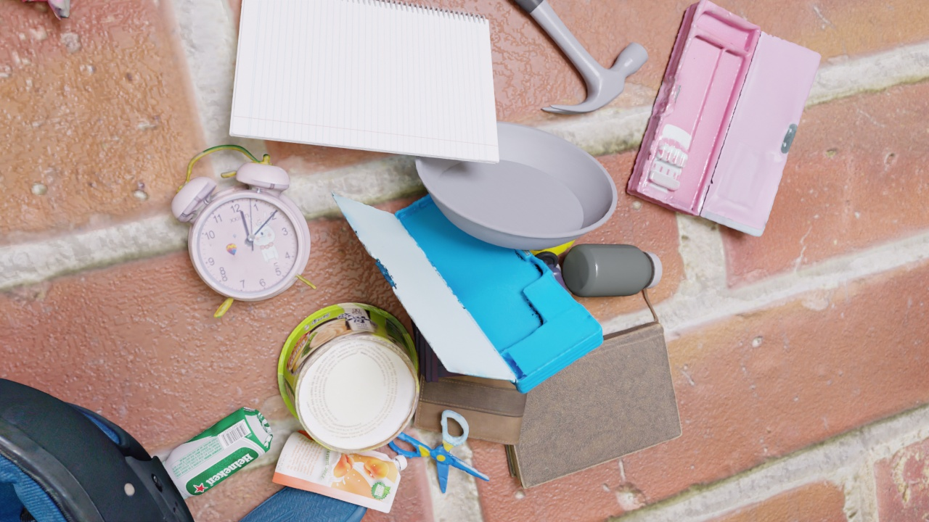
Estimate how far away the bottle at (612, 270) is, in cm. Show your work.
Endpoints: (561, 270), (662, 270)
Actual span: about 11.4 cm
Apparent span = 662 - 561 = 101 px
Focal length: about 670 px
Distance = focal length * actual span / apparent span = 670 * 11.4 / 101 = 75.6 cm
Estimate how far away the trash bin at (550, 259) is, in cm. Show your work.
Endpoints: (418, 355), (561, 275)
Actual span: about 16.7 cm
Apparent span = sqrt((561 - 418)^2 + (355 - 275)^2) = 164 px
Distance = focal length * actual span / apparent span = 670 * 16.7 / 164 = 68.2 cm
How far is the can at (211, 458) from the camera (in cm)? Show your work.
Endpoints: (172, 479), (267, 420)
Actual span: about 11.3 cm
Apparent span = sqrt((267 - 172)^2 + (479 - 420)^2) = 112 px
Distance = focal length * actual span / apparent span = 670 * 11.3 / 112 = 67.6 cm
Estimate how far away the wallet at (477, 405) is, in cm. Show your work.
Endpoints: (419, 397), (523, 415)
Actual span: about 11.5 cm
Apparent span = sqrt((523 - 419)^2 + (415 - 397)^2) = 106 px
Distance = focal length * actual span / apparent span = 670 * 11.5 / 106 = 72.7 cm
